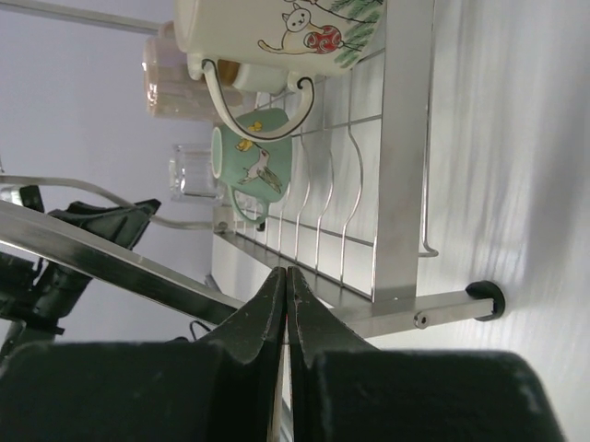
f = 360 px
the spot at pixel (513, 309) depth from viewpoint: 197 mm
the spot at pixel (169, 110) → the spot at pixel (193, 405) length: 407 mm
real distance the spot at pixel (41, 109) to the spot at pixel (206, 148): 491 mm
